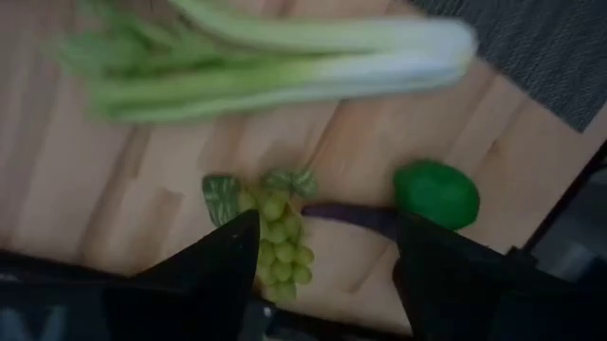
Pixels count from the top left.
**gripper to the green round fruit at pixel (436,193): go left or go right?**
right

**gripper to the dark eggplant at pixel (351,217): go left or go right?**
right

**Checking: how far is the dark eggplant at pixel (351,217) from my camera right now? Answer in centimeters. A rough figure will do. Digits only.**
32

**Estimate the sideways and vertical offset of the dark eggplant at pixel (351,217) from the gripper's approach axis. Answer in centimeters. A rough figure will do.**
right: 4; down: 10

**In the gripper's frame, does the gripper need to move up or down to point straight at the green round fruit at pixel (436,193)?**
down

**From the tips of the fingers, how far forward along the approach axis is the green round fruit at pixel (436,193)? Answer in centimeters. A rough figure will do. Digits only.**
17

